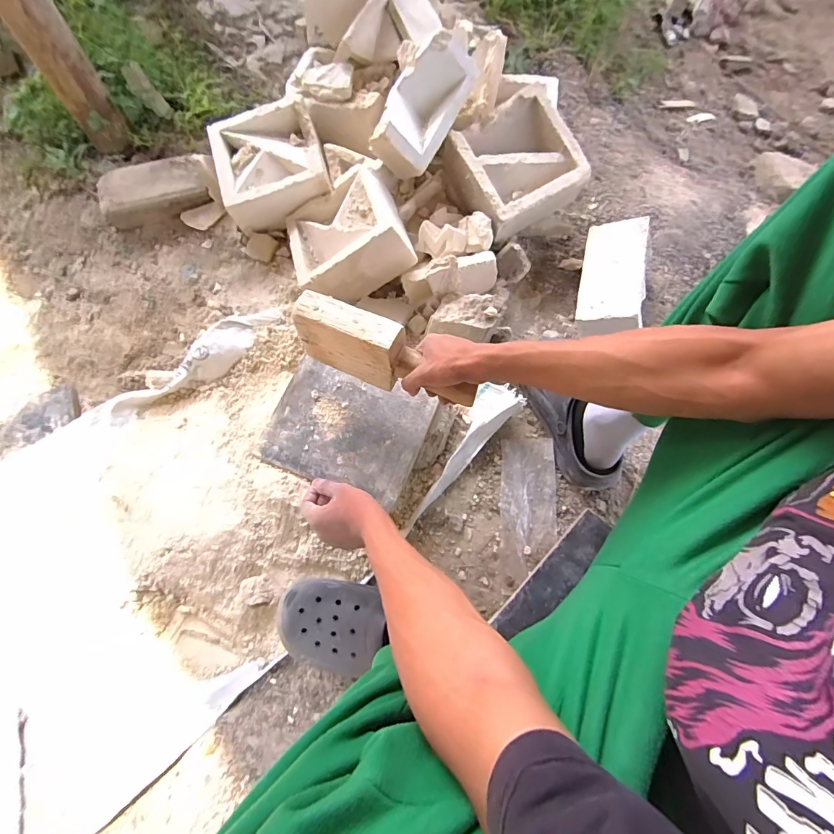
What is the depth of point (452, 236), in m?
0.738
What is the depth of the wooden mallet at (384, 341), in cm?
54.5
